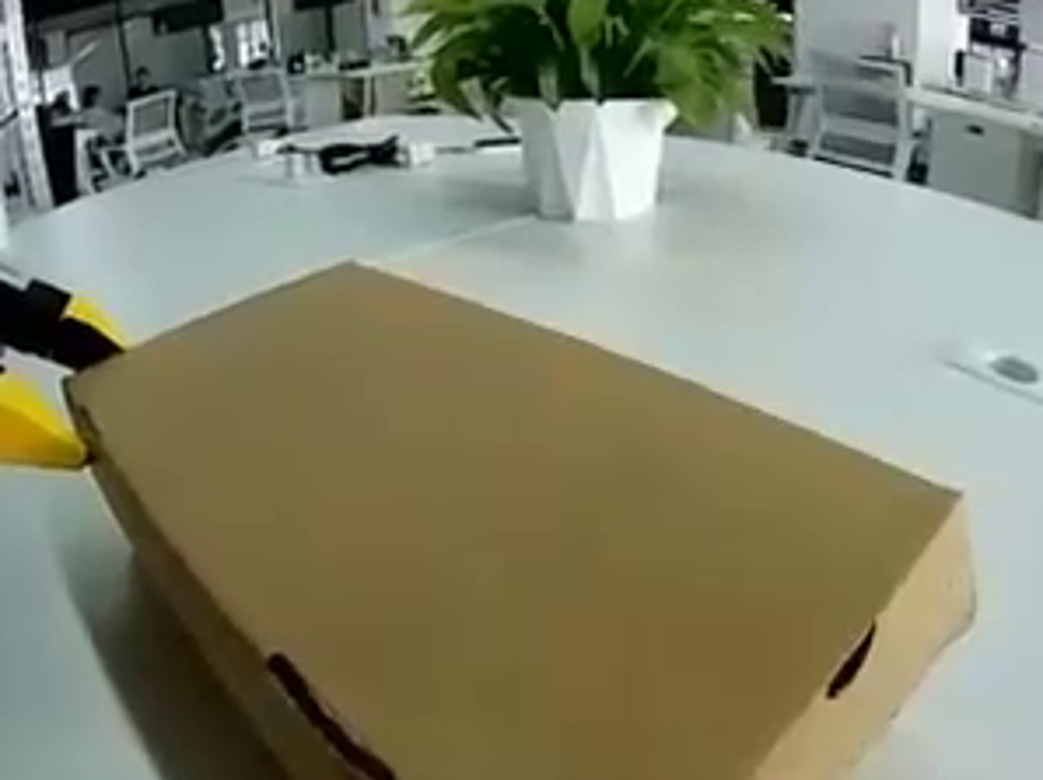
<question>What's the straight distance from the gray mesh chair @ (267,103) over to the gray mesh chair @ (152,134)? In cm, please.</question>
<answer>Approx. 95.8 centimetres</answer>
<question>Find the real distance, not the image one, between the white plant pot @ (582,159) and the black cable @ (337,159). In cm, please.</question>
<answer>Approx. 54.3 centimetres</answer>
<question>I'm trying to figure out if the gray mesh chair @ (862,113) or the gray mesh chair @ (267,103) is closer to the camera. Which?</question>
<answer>The gray mesh chair @ (862,113)</answer>
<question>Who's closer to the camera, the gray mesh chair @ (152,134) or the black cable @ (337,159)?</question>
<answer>The black cable</answer>
